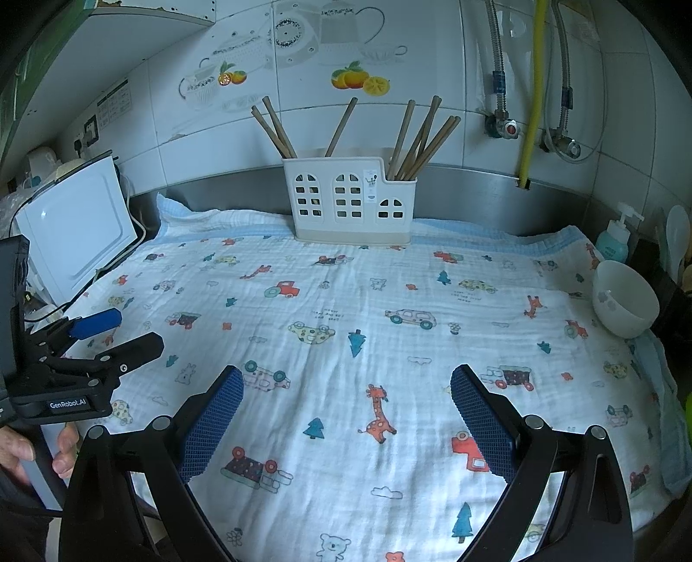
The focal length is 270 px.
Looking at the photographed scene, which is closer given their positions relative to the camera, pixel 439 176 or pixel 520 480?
pixel 520 480

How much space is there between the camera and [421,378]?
224 mm

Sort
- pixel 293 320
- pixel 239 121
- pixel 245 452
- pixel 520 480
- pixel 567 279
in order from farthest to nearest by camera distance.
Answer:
pixel 239 121
pixel 567 279
pixel 293 320
pixel 245 452
pixel 520 480

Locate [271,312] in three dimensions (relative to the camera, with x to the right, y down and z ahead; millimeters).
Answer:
(-85, 22, 303)

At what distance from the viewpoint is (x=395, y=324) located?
0.912ft

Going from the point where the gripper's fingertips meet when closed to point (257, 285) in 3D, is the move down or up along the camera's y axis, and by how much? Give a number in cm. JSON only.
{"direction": "up", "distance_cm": 4.7}

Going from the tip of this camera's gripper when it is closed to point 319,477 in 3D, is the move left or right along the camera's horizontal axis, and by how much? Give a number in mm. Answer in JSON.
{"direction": "left", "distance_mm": 19}

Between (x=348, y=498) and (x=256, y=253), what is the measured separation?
369 mm

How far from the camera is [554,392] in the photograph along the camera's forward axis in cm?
18.6

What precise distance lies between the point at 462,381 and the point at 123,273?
59.6 centimetres

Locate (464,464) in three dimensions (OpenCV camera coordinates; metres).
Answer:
(0.090, 0.129, 0.155)

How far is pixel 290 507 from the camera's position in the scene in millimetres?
140

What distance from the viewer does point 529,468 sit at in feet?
0.14

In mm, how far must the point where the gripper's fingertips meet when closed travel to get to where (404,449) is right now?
103

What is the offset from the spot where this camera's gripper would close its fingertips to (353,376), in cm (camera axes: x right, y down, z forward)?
(0.7, 3.8, 10.2)

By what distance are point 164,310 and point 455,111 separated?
55.9cm

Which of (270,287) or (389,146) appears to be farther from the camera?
(389,146)

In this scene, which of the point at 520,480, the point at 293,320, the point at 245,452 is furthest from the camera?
the point at 293,320

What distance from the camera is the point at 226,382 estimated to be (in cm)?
8.8

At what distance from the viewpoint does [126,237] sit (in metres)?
0.49

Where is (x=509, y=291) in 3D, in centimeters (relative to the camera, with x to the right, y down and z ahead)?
(21.8, -0.3, 30.6)

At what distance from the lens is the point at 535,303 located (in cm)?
28.3

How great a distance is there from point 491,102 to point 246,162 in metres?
0.48

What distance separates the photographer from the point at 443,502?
135 millimetres

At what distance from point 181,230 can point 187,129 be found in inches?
9.20

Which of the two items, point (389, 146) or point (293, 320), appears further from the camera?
point (389, 146)

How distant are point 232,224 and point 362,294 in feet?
1.08
